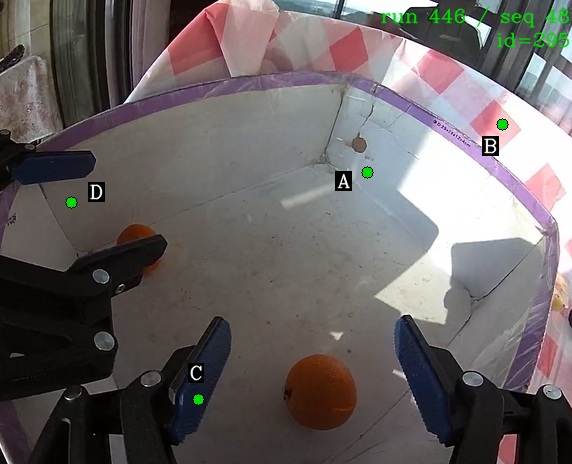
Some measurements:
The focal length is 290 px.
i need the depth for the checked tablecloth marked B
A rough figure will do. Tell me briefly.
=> Estimated at 29 centimetres.
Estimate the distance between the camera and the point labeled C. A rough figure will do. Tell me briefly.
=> Roughly 7 centimetres.
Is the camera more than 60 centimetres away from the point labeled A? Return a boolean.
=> false
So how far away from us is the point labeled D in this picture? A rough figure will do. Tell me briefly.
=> It's about 18 centimetres away.
